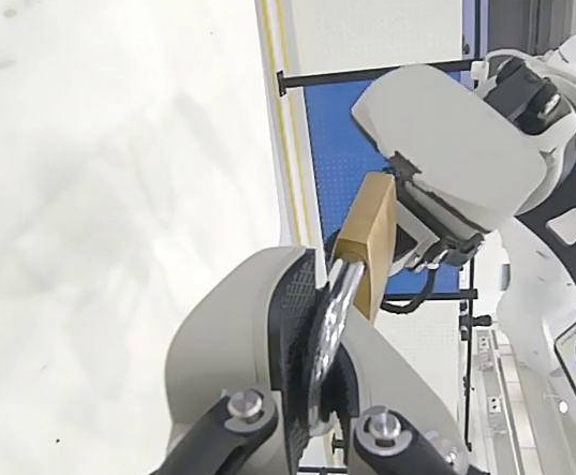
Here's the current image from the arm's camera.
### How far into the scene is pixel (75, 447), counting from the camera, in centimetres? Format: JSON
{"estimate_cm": 28.1}

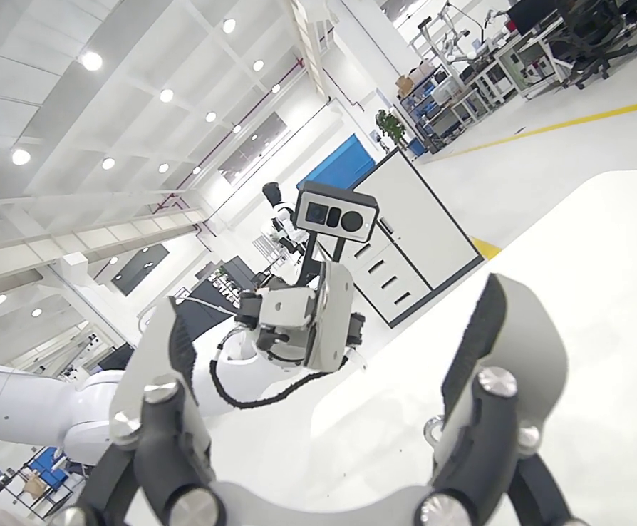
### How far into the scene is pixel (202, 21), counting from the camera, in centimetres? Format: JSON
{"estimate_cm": 409.9}

